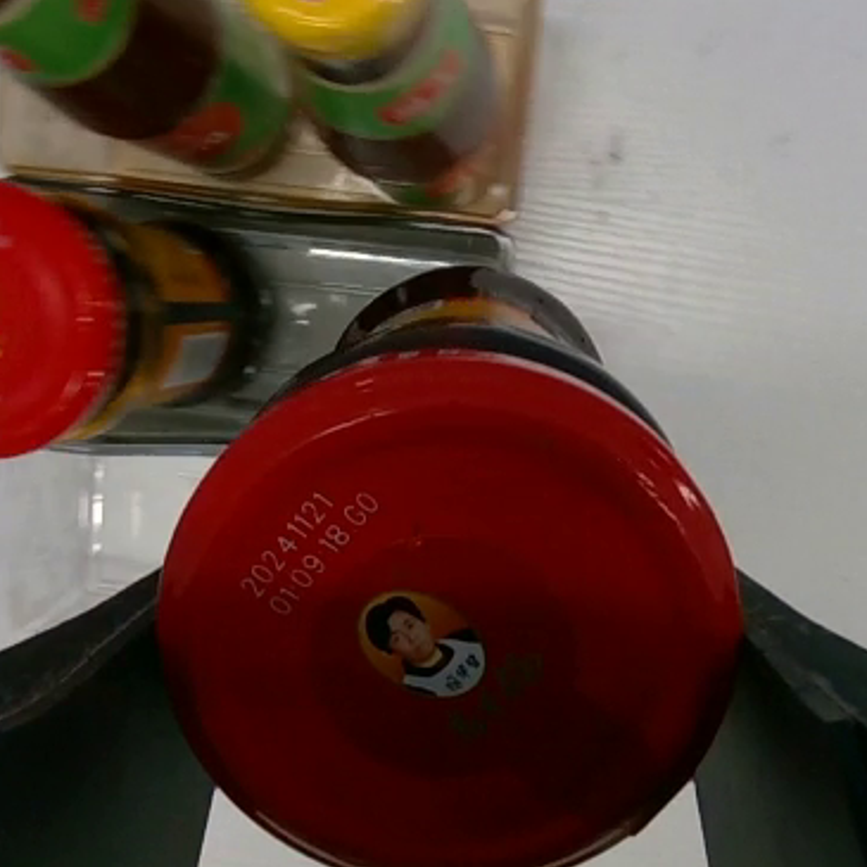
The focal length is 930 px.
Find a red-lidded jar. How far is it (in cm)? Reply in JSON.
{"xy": [450, 618], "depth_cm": 10.1}
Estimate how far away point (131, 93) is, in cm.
22.0
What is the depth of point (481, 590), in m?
0.100
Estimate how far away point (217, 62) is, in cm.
23.6
